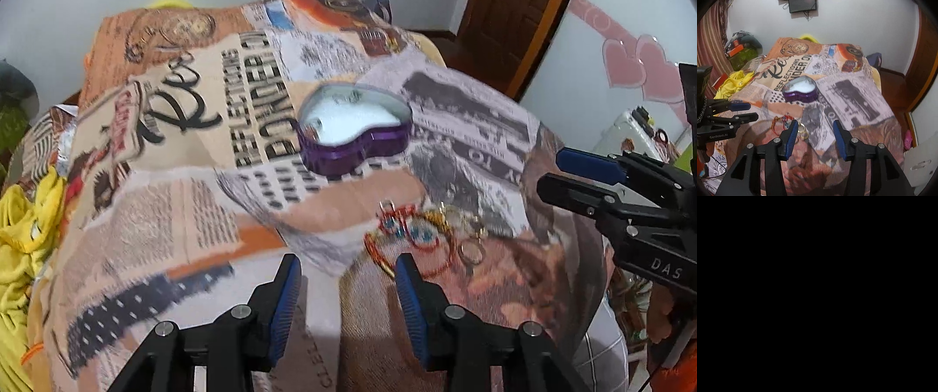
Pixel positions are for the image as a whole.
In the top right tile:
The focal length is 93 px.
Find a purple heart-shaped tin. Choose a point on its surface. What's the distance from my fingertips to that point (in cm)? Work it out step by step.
Where the fingertips would meet: pixel (815, 125), depth ≈ 12.9 cm
Purple heart-shaped tin: pixel (801, 97), depth ≈ 24.3 cm
Forward = object depth - fingertip depth = 24.3 - 12.9 = 11.4 cm
Right of the fingertips ≈ -3.6 cm
Down from the fingertips ≈ -4.2 cm
Distance = sqrt(forward^2 + right^2 + down^2) = sqrt(11.4^2 + (-3.6)^2 + (-4.2)^2) = 12.7 cm
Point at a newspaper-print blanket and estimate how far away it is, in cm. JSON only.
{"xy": [855, 98], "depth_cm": 24.6}
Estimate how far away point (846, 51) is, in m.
0.622
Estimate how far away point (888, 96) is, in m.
1.042
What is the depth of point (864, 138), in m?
0.161
